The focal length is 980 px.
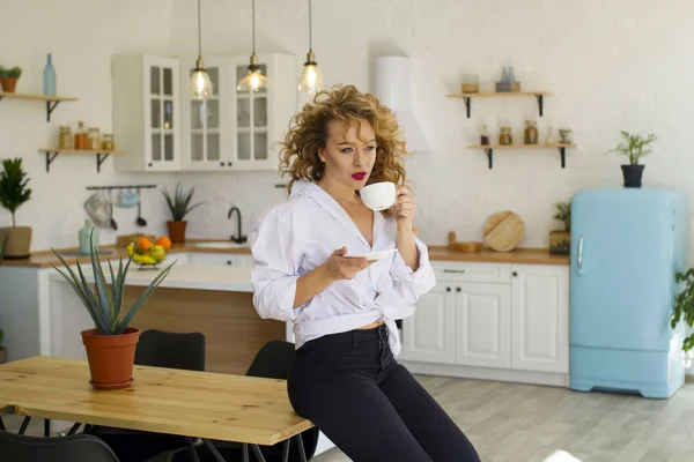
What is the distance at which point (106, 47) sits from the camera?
24.4 feet

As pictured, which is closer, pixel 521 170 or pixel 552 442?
pixel 552 442

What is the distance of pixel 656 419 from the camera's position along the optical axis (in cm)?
552

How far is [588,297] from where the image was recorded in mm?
6156

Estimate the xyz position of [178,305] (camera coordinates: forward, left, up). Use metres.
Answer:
(5.45, 0.93, -0.41)

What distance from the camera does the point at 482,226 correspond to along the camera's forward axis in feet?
23.2

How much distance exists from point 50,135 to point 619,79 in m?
3.94

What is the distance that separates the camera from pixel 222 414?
275cm

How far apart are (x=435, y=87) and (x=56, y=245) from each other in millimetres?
2959

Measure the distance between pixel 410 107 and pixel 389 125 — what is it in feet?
13.8

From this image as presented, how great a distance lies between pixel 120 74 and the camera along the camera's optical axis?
24.5 feet

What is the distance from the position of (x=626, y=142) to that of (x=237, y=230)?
3.14m

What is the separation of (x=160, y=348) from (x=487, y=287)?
3.11m

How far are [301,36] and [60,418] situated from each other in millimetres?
5211

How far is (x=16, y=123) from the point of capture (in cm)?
665

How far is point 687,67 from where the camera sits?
20.9 feet

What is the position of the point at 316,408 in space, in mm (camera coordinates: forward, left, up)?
(2592, 81, -468)

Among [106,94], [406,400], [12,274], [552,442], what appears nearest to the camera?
[406,400]

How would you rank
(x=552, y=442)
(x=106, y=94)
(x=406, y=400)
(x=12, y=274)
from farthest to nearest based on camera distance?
1. (x=106, y=94)
2. (x=12, y=274)
3. (x=552, y=442)
4. (x=406, y=400)

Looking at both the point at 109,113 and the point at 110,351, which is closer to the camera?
the point at 110,351

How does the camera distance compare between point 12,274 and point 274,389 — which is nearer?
point 274,389

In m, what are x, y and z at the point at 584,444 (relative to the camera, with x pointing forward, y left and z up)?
(5.01, -1.21, -1.09)

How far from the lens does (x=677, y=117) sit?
253 inches
